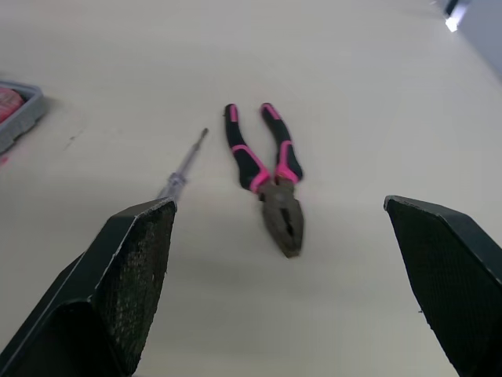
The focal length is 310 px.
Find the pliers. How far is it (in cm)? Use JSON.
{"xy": [283, 215], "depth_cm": 21.1}
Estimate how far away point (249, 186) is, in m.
0.232
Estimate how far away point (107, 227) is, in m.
0.070
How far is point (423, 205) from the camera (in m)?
0.085
